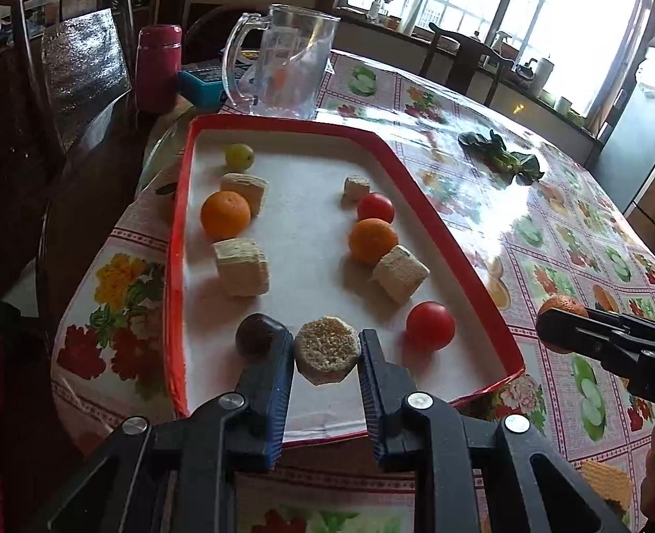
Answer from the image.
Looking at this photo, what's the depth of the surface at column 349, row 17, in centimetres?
about 129.1 cm
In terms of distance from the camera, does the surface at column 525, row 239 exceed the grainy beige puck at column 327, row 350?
yes
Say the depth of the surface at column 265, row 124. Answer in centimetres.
about 31.3 cm
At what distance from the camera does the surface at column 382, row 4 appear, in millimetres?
about 1278 mm
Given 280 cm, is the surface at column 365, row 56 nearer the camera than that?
yes
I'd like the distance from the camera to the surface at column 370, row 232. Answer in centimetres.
about 22.7 cm
